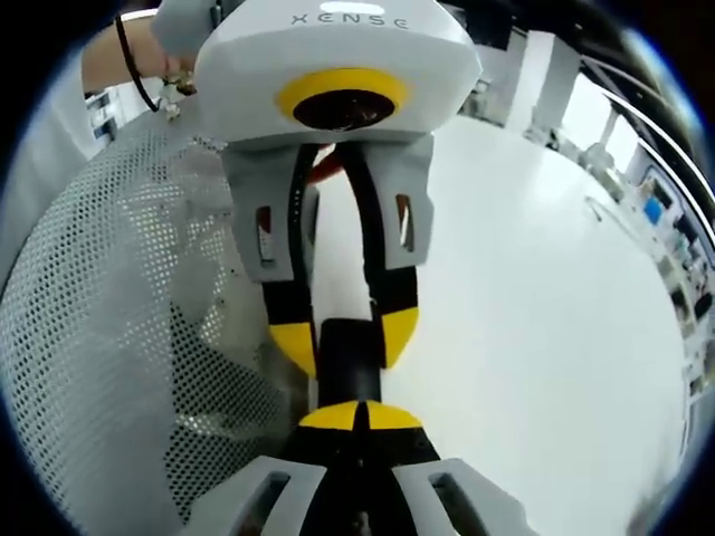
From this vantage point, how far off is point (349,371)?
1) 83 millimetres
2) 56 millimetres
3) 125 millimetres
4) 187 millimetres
3

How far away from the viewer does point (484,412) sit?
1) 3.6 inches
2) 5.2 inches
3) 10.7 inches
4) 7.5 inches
2

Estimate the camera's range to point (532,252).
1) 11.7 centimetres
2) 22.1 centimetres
2

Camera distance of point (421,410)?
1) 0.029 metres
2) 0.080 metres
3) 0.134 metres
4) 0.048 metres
3

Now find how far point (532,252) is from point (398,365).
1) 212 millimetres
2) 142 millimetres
1

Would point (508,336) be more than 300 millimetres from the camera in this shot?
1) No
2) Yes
1

